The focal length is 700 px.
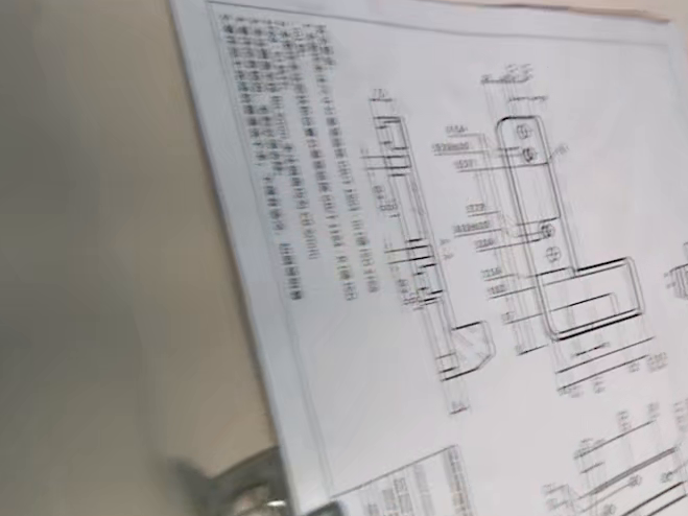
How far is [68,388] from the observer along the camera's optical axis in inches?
6.30

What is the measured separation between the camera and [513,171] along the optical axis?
0.226 m

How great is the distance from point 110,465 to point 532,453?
0.373 feet

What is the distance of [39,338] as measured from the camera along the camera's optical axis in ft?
0.525

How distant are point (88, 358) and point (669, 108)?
23.1cm

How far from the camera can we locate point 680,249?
259 mm

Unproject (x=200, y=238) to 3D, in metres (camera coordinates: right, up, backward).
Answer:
(-0.030, 0.004, -0.178)

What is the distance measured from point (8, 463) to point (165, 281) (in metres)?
0.043

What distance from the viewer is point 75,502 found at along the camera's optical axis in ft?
0.512

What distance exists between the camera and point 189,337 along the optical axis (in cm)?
17.2

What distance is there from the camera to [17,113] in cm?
16.8

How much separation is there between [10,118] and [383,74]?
91mm

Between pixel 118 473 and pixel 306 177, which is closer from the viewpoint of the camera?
pixel 118 473

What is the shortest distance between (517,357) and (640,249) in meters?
0.076

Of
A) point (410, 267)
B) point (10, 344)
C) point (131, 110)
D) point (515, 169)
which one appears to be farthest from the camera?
point (515, 169)

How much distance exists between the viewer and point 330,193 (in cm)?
19.5

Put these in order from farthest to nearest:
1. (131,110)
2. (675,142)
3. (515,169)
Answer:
(675,142)
(515,169)
(131,110)

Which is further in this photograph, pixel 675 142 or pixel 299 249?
pixel 675 142

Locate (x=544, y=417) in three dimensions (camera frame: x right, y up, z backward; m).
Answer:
(0.063, -0.048, -0.212)

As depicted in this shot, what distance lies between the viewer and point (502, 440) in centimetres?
20.3

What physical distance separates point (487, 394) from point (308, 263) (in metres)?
0.063

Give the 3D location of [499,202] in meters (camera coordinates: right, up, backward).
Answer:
(0.051, 0.016, -0.222)

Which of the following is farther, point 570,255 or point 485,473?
point 570,255
